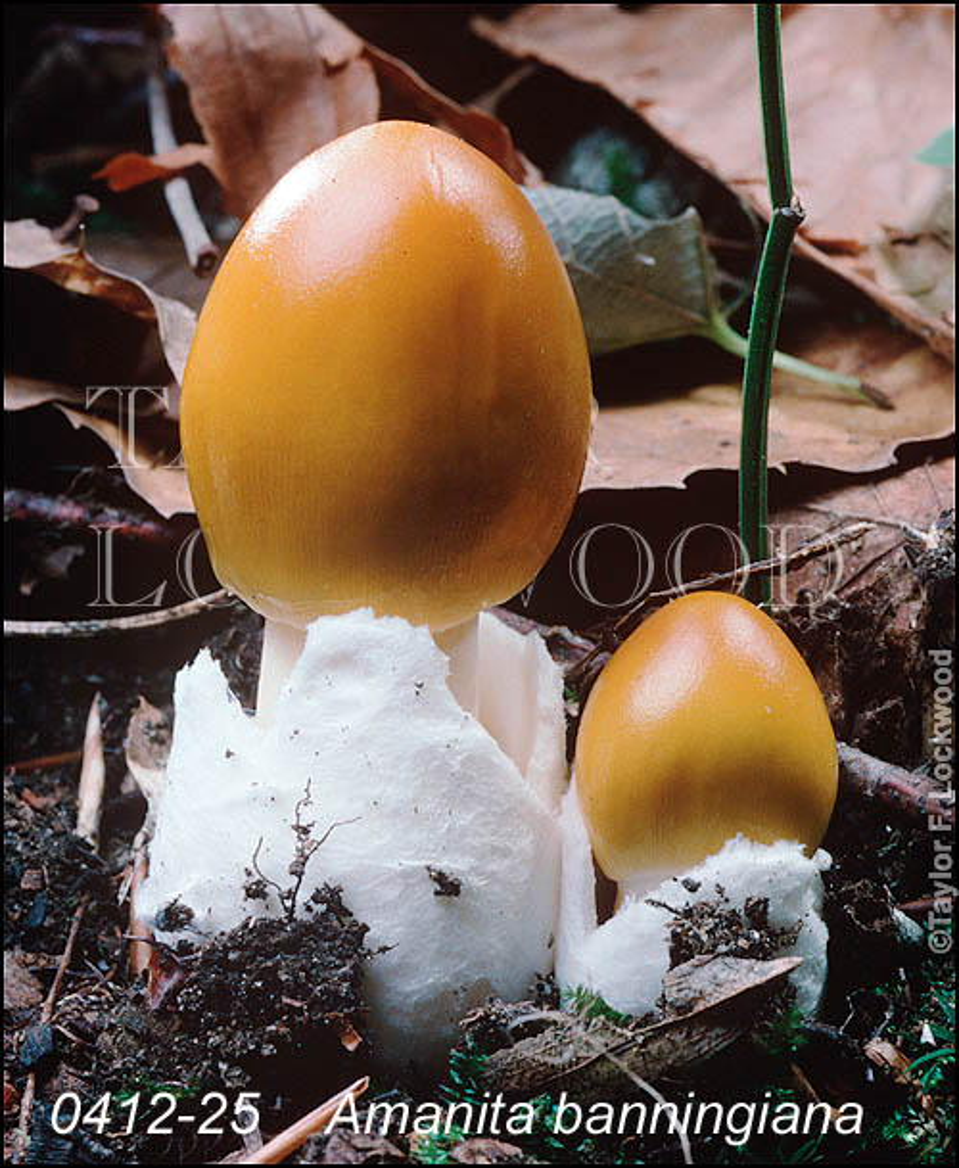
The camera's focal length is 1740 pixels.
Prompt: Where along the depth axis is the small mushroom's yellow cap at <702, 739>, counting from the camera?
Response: Maybe 169 mm.

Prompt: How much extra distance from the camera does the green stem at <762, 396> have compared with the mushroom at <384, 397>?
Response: 27 mm more distance.

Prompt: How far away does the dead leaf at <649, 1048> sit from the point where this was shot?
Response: The depth is 163 mm.

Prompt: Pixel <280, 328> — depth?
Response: Approximately 164 mm.

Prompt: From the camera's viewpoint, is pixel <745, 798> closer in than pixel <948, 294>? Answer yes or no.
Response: yes

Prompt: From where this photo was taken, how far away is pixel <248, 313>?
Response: Maybe 166 mm.

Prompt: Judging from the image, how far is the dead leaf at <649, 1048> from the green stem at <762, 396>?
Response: It's about 71 mm.

